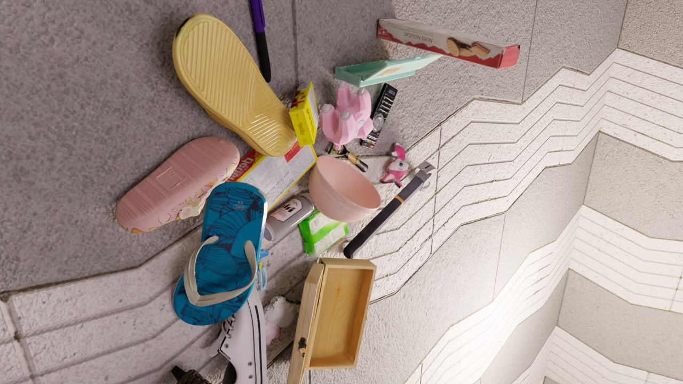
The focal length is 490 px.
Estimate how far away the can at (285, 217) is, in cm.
90.7
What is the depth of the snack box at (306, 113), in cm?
81.6
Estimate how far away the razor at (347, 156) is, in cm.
101.8
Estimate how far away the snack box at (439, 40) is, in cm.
92.6
